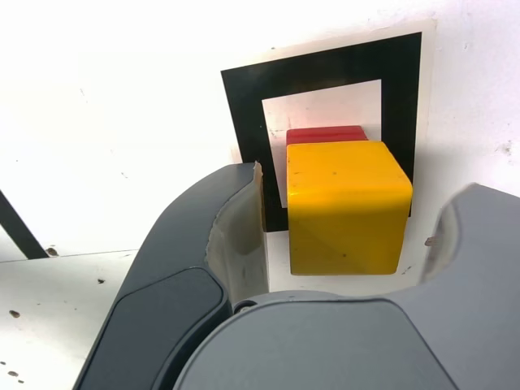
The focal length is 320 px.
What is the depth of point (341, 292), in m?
0.241
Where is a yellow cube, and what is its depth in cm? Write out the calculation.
Position in the image: (349, 190)
Endpoints: (288, 207), (409, 207)
Span in the image = 409 − 288 = 121 px
Actual span ≈ 4.1 cm
Depth = focal length × actual span ÷ span in the image = 320 × 4.1 ÷ 121 = 10.8 cm
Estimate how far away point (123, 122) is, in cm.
18.2
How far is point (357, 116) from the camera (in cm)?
16.9
